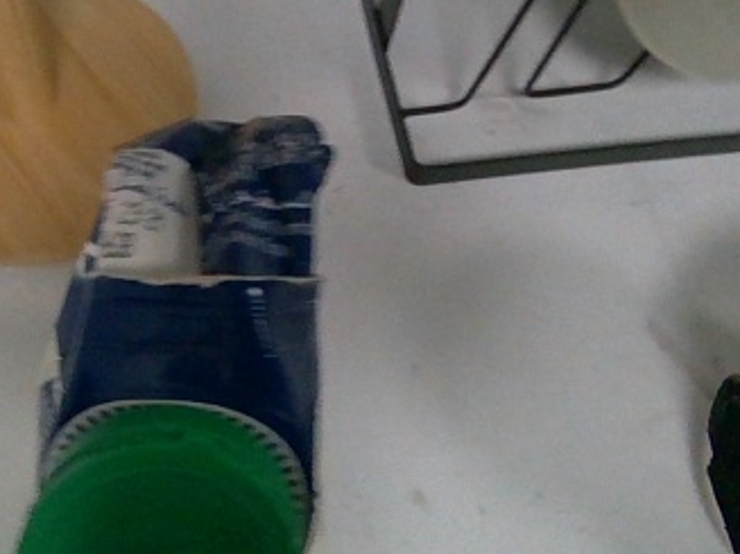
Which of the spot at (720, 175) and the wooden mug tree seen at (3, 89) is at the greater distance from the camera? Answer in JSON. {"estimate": "spot at (720, 175)"}
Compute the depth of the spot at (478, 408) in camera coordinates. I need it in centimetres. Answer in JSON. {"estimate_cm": 31.8}
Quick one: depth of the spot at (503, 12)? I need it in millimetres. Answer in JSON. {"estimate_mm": 378}
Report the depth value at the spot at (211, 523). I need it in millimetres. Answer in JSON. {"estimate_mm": 92}
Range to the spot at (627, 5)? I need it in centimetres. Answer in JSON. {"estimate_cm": 30.2}
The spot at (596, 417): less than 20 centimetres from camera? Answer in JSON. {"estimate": false}
